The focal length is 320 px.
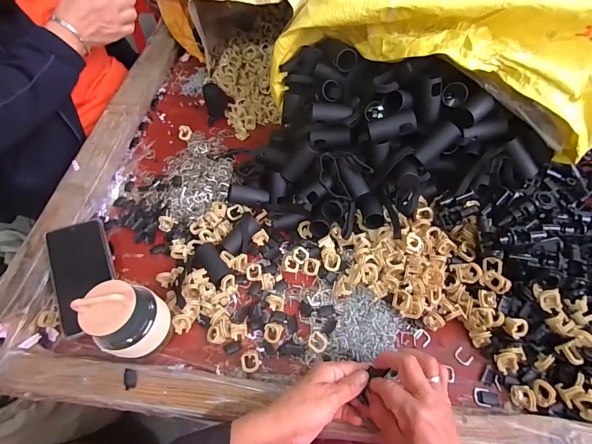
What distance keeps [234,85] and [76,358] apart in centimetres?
52.6

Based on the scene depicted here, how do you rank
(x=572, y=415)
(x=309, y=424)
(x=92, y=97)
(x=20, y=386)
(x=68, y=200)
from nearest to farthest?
(x=309, y=424) < (x=572, y=415) < (x=20, y=386) < (x=68, y=200) < (x=92, y=97)

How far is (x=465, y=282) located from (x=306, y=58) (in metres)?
0.396

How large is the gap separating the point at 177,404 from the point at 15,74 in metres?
0.540

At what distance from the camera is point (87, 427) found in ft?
2.496

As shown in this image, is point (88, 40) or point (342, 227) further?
point (88, 40)

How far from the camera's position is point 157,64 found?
69.4 cm

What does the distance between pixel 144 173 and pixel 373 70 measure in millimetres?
426

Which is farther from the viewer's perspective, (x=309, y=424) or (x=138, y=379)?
(x=138, y=379)

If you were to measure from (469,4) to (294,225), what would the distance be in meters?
0.349

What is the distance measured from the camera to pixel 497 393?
38.1 centimetres

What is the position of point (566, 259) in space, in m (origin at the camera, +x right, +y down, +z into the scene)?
(0.339, 0.046, 0.405)

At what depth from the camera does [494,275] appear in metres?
0.415

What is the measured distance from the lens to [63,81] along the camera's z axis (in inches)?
21.63

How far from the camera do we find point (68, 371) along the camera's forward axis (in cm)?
40.0

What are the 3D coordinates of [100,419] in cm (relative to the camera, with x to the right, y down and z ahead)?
(-47.1, 47.6, 78.1)

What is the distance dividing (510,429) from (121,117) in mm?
752

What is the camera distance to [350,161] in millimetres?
460

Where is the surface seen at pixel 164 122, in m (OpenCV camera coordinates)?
(-0.264, -0.201, 0.651)

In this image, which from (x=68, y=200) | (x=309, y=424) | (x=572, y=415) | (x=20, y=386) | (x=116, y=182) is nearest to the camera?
(x=309, y=424)

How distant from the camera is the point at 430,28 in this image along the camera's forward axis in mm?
430

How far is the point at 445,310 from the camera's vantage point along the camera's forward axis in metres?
0.431

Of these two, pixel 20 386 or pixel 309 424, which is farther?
pixel 20 386
